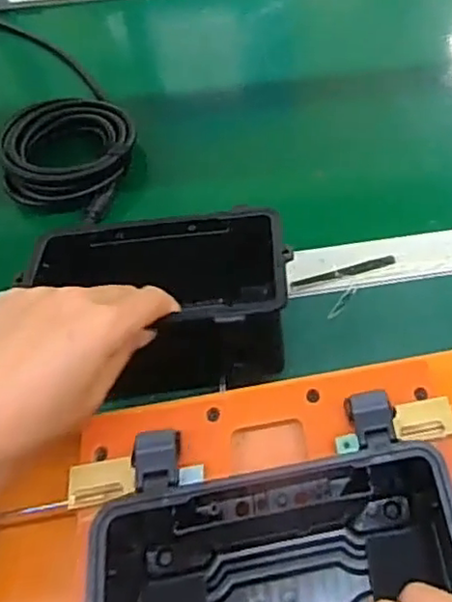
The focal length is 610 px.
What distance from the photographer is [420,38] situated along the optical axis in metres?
1.572

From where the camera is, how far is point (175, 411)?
0.367 metres

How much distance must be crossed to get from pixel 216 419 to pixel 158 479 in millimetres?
43

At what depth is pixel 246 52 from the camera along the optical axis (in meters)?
1.712

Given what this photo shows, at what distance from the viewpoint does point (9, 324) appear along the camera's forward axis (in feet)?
1.110

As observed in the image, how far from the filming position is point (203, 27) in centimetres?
164.6

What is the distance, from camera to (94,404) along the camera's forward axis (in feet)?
1.171

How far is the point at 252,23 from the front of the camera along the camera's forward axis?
1.649 meters

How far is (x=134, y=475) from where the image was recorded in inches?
13.59

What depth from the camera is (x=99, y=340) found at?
0.337 meters

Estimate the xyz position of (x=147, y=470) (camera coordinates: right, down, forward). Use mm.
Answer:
(-36, 81, 343)

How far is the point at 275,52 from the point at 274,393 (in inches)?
61.81

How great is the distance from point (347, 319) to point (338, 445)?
0.174 m

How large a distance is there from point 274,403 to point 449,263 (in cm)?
22.1

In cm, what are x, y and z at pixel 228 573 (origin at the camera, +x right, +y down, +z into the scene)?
(0.6, 14.7, 38.4)

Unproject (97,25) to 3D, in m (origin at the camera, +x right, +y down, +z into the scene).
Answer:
(-0.344, -0.741, 1.592)

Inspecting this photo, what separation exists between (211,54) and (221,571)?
1.589 meters
